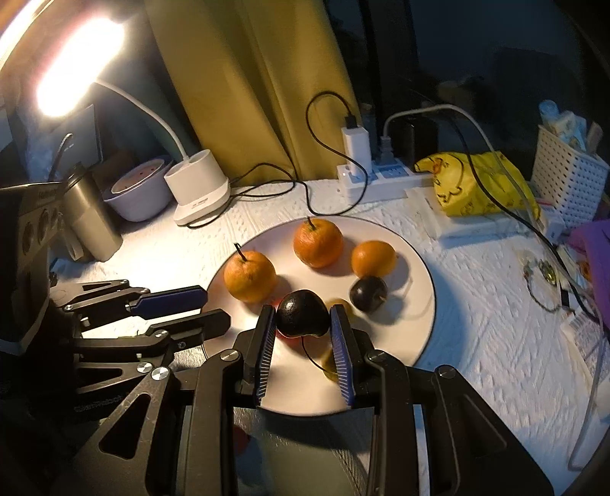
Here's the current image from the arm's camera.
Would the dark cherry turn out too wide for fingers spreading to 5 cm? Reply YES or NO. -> NO.
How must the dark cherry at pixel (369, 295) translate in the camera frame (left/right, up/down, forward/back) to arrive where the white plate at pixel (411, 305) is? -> 3.5 cm right, 1.0 cm down and 0.0 cm back.
